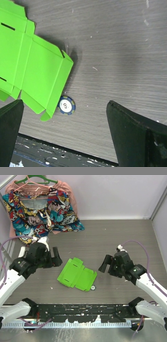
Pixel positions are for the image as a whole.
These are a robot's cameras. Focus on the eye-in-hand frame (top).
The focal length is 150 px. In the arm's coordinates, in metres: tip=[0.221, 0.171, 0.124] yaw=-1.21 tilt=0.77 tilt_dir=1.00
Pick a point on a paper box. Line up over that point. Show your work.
Paper box: at (22, 62)
Going straight down, the gripper lands at: (100, 79)
Offset right in the picture ≈ -0.169 m
Offset up in the picture ≈ 0.016 m
Picture right, in the arm's axes = (cos(yaw), sin(yaw)) = (cos(-1.21), sin(-1.21)) = (0.353, -0.936)
Picture up, in the arm's axes = (-sin(yaw), cos(yaw)) = (0.936, 0.353)
Move = offset right * picture right + offset up * picture up = -0.169 * (0.353, -0.936) + 0.016 * (0.936, 0.353) = (-0.045, 0.164) m
New position = tip + move = (0.221, 0.171) + (-0.045, 0.164) = (0.176, 0.335) m
Distance to move = sqrt((-0.045)^2 + 0.164^2) = 0.170 m
Lined up before moving (within 0.02 m)? 0.170 >= 0.02, so no
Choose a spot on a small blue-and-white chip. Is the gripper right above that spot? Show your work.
Small blue-and-white chip: at (66, 105)
Going straight down, the gripper lands at: (100, 79)
Offset right in the picture ≈ -0.064 m
Offset up in the picture ≈ -0.060 m
Picture right, in the arm's axes = (cos(yaw), sin(yaw)) = (cos(-1.21), sin(-1.21)) = (0.353, -0.936)
Picture up, in the arm's axes = (-sin(yaw), cos(yaw)) = (0.936, 0.353)
Move = offset right * picture right + offset up * picture up = -0.064 * (0.353, -0.936) + (-0.060) * (0.936, 0.353) = (-0.079, 0.039) m
New position = tip + move = (0.221, 0.171) + (-0.079, 0.039) = (0.142, 0.210) m
Distance to move = sqrt((-0.079)^2 + 0.039^2) = 0.088 m
Lined up (within 0.02 m)? 0.088 >= 0.02, so no
